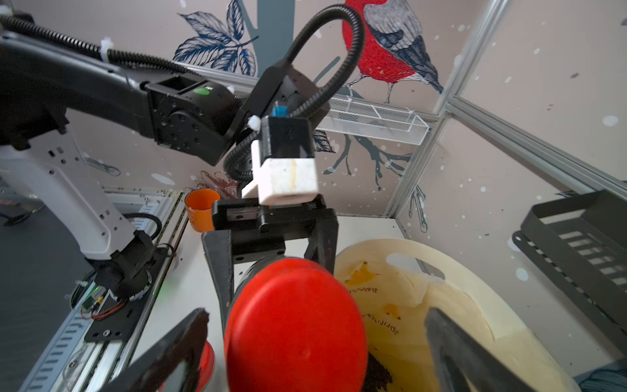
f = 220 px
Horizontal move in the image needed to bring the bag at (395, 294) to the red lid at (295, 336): left.
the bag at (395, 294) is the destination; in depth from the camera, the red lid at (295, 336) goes farther
